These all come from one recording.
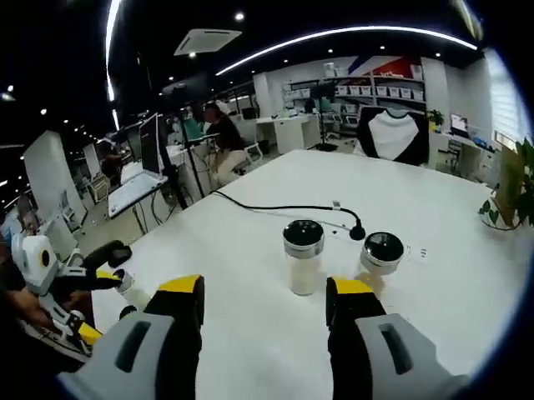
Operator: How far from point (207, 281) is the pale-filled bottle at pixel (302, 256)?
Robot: 21.3 cm
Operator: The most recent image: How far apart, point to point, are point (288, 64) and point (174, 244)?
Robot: 575.1 cm
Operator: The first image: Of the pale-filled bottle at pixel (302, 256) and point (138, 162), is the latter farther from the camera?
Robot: yes
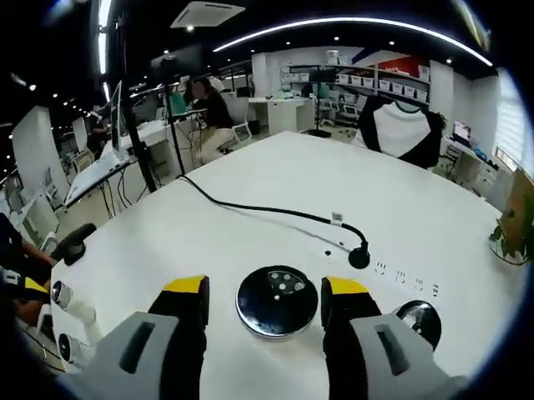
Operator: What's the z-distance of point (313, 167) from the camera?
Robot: 51.3 cm
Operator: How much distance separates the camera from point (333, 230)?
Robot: 29.7 cm
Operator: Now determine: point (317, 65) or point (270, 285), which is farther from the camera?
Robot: point (317, 65)
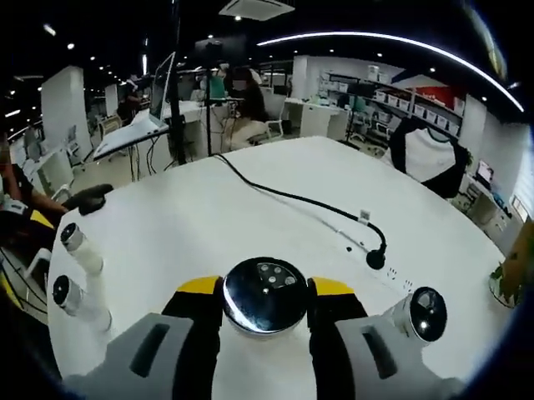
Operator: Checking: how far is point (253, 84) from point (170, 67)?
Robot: 158.6 cm
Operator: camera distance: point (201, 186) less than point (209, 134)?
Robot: yes
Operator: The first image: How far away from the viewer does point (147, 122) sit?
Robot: 56.1 cm
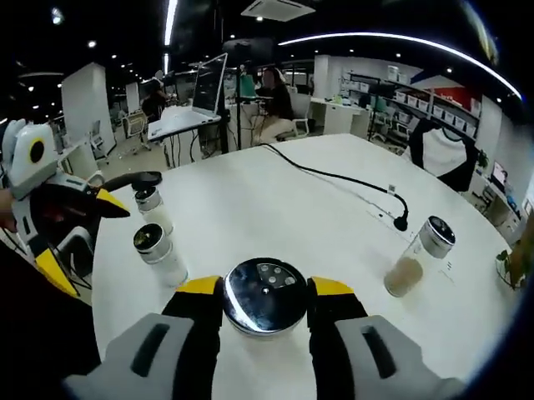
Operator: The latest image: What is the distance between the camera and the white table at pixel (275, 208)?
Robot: 35.2 cm
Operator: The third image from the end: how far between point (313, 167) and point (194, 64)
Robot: 164.8 cm
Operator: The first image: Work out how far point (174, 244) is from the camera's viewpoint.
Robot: 42.9 cm
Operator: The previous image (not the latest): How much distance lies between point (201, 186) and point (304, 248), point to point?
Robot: 27.8 cm
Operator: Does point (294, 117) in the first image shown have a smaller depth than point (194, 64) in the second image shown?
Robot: no
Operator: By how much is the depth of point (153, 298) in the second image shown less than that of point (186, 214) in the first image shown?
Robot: 36.4 cm
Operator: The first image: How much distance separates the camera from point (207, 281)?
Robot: 31.3 cm
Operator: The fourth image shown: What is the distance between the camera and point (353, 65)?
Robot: 353.8 cm
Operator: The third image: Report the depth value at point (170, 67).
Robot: 34.3 cm
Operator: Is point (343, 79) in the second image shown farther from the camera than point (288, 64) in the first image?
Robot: no
